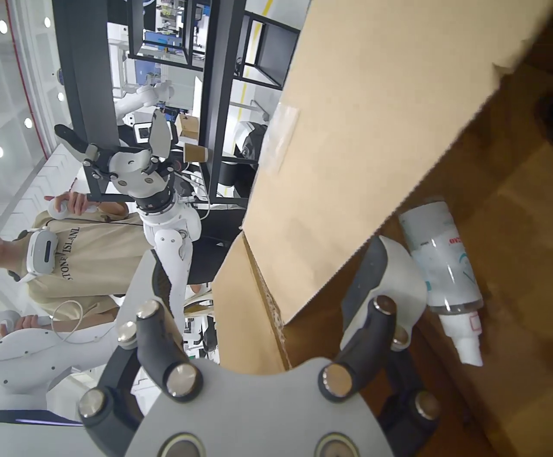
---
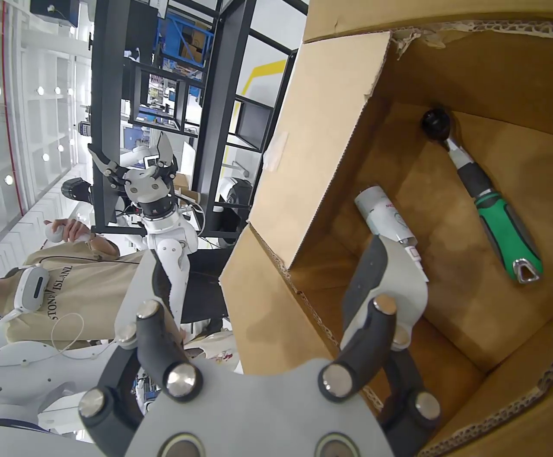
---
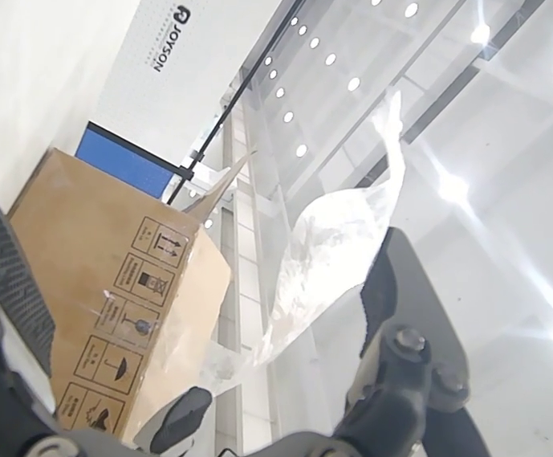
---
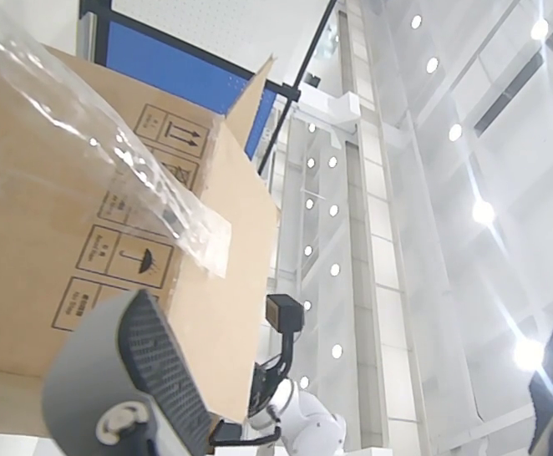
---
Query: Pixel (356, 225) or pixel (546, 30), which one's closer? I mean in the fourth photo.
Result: Between pixel (546, 30) and pixel (356, 225), the one more in the foreground is pixel (546, 30).
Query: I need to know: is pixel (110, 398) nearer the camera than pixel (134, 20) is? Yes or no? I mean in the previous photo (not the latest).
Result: Yes
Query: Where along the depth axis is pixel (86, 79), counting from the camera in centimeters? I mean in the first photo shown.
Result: Pixel (86, 79) sits 45.7cm from the camera.
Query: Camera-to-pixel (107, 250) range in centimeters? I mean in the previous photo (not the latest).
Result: Relative to the camera, pixel (107, 250) sits at a depth of 32.5cm.
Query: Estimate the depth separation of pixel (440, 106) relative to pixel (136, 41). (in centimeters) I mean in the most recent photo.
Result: How much farther pixel (440, 106) is than pixel (136, 41) from the camera: 633.3cm.
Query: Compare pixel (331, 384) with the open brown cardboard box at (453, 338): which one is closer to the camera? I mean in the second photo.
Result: Of the open brown cardboard box at (453, 338) and pixel (331, 384), the one nearer the lens is pixel (331, 384).
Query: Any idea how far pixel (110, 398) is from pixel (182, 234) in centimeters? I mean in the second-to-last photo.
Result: As the crow flies, pixel (110, 398) to pixel (182, 234) is 15.8cm.
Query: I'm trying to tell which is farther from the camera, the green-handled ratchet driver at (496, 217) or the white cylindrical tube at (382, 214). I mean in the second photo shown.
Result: Of the green-handled ratchet driver at (496, 217) and the white cylindrical tube at (382, 214), the camera is farther from the white cylindrical tube.
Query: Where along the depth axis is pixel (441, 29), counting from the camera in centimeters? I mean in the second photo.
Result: From where the picture was taken, pixel (441, 29) is about 11.1cm away.
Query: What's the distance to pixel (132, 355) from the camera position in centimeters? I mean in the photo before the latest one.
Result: Pixel (132, 355) is at a depth of 30.7cm.
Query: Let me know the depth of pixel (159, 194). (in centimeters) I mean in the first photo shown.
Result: Pixel (159, 194) sits 33.5cm from the camera.
